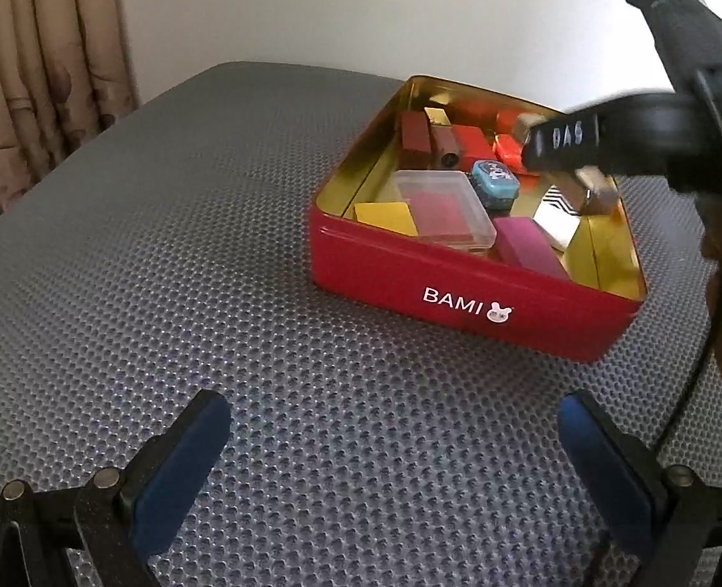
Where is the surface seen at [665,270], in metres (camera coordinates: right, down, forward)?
(0.245, -0.017, 0.244)

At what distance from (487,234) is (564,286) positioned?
74 millimetres

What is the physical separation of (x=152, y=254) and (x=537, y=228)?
0.261 meters

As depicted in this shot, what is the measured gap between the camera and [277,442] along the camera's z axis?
0.546 feet

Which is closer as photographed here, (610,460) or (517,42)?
(610,460)

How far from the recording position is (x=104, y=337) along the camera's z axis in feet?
0.655

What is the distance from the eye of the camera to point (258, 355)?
0.196m

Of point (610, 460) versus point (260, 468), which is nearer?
point (610, 460)

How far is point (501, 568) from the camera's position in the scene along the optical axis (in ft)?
0.412

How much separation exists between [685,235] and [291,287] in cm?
35.8

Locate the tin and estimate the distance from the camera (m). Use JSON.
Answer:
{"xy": [397, 265], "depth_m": 0.187}

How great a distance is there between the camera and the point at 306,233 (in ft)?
0.838

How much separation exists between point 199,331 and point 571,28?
0.459 m

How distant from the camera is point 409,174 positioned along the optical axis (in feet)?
0.859

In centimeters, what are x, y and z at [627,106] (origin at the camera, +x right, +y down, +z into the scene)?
(6.8, -4.8, 7.4)

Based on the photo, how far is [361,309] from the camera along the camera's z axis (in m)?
0.216

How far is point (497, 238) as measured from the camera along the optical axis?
236 millimetres
